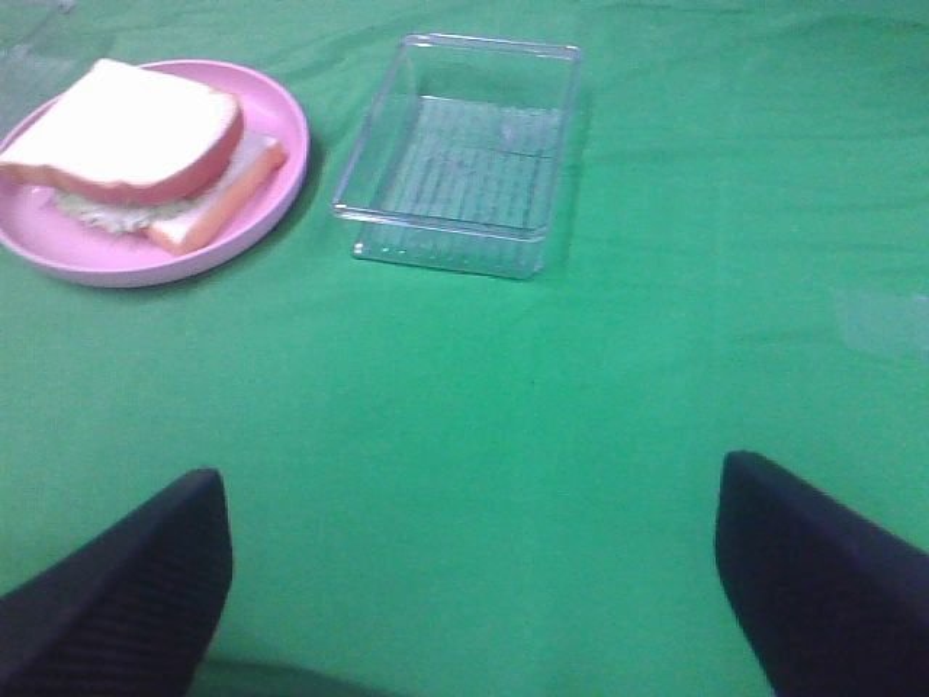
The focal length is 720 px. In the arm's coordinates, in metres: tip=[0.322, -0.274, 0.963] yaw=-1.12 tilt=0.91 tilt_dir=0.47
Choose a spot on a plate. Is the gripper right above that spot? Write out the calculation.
Plate: at (68, 250)
Where the gripper would land: (462, 672)
Offset right in the image ≈ -0.245 m
Offset up in the image ≈ 0.243 m
Image right, in the arm's axes = (cos(yaw), sin(yaw)) = (cos(-1.12), sin(-1.12)) = (0.436, -0.900)
Image up, in the arm's axes = (-sin(yaw), cos(yaw)) = (0.900, 0.436)
Move = offset right * image right + offset up * image up = -0.245 * (0.436, -0.900) + 0.243 * (0.900, 0.436) = (0.112, 0.326) m
New position = tip + move = (0.322, -0.274) + (0.112, 0.326) = (0.434, 0.052) m
Distance to move = sqrt(0.112^2 + 0.326^2) = 0.345 m
Lined up (within 0.02 m)? 0.345 >= 0.02, so no
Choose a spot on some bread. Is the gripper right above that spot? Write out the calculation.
Bread: at (137, 137)
Where the gripper would land: (462, 672)
Offset right in the image ≈ -0.202 m
Offset up in the image ≈ 0.305 m
Image right, in the arm's axes = (cos(yaw), sin(yaw)) = (cos(-1.12), sin(-1.12)) = (0.436, -0.900)
Image up, in the arm's axes = (-sin(yaw), cos(yaw)) = (0.900, 0.436)
Move = offset right * image right + offset up * image up = -0.202 * (0.436, -0.900) + 0.305 * (0.900, 0.436) = (0.186, 0.315) m
New position = tip + move = (0.322, -0.274) + (0.186, 0.315) = (0.508, 0.041) m
Distance to move = sqrt(0.186^2 + 0.315^2) = 0.366 m
Lined up (within 0.02 m)? 0.366 >= 0.02, so no
